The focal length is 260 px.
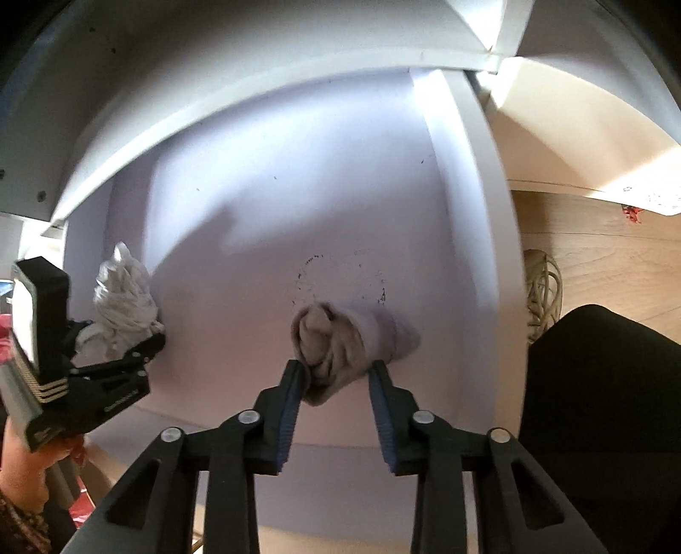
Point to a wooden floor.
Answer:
(605, 256)

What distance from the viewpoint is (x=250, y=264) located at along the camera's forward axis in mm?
210

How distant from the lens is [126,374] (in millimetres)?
167

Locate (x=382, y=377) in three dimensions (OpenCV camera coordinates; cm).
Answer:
(1.9, 3.4, 10.2)

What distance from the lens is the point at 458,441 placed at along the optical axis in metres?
0.064

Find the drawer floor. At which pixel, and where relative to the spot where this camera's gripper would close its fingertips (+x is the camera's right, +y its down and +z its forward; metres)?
(264, 222), offset (-0.062, -0.097, 0.079)

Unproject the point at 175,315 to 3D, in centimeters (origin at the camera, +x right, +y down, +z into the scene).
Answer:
(-16.2, 2.1, 22.7)

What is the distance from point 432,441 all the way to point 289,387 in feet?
0.182

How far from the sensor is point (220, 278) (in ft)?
0.708

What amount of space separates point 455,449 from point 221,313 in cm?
20.7

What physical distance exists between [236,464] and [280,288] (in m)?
0.158

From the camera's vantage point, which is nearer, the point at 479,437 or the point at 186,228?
the point at 479,437

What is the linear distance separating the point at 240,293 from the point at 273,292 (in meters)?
0.031

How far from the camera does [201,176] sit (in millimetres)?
225

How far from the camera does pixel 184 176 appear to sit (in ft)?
0.758

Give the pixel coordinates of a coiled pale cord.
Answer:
[545,290]

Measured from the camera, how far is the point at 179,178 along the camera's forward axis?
0.232 meters

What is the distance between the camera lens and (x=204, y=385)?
21.9 centimetres
